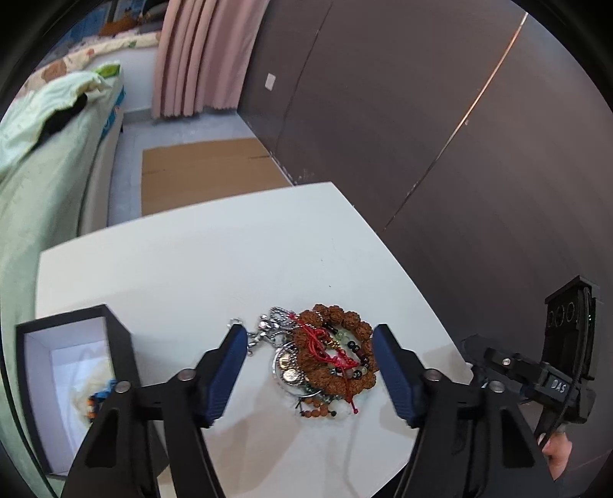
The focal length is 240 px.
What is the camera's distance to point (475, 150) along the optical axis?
1.350 feet

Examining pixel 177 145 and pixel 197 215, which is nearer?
pixel 197 215

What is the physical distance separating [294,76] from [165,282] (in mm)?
1105

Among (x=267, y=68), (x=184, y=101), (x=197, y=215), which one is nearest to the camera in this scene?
(x=197, y=215)

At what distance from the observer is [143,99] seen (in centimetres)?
93.9

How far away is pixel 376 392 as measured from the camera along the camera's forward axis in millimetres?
199

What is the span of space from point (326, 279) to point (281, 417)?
15.1cm

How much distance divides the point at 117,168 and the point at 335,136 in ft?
3.414

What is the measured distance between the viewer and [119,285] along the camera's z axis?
0.570ft

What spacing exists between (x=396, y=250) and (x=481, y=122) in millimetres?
469

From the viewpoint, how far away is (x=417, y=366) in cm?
7.8

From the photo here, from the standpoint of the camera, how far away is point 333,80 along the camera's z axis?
2.250ft

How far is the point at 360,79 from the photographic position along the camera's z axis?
0.595 m

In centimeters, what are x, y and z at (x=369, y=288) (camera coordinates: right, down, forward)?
(7.1, 2.6, 27.0)

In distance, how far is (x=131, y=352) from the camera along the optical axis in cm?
14.2

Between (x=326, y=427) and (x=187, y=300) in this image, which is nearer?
(x=326, y=427)

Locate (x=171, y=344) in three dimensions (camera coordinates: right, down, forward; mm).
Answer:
(-116, 66, 168)

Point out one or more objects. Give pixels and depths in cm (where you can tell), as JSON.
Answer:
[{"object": "brown bead bracelet", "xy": [340, 321]}, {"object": "black box", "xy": [72, 383]}, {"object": "silver chain", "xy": [267, 329]}, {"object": "white worktop", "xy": [215, 261], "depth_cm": 22.7}]
